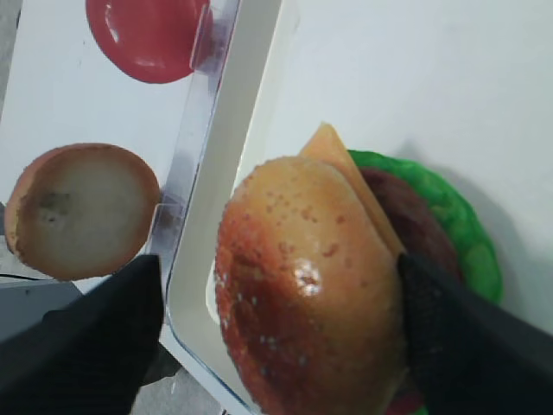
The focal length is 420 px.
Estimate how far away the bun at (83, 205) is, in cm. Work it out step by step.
Real size ≈ 9.1 cm
Edge pixels: (51, 276), (111, 145)
Size in pixels = √((111 - 51)² + (276 - 145)²) = 144 px
Depth = focal length × real size / size in pixels = 420 × 9.1 / 144 = 26.5 cm
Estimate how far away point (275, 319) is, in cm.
11.0
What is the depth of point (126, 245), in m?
0.304
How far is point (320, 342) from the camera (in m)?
0.102
